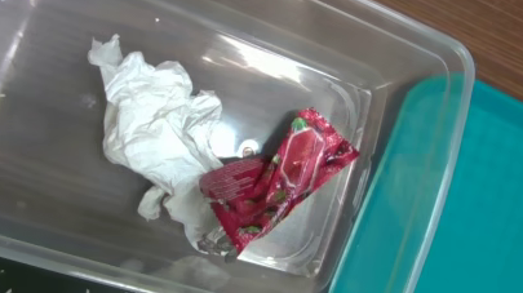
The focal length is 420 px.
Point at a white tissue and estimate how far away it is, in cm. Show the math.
Location: (159, 120)
Edges: (103, 150), (210, 133)
Apparent size = √((210 - 103)² + (150 - 133)²) = 108 px
True size ≈ 7.1 cm
Distance = focal length × true size / apparent size = 420 × 7.1 / 108 = 27.6 cm
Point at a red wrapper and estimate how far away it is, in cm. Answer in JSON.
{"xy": [257, 187], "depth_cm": 28.8}
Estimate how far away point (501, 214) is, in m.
0.37
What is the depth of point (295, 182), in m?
0.30
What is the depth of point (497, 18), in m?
0.37
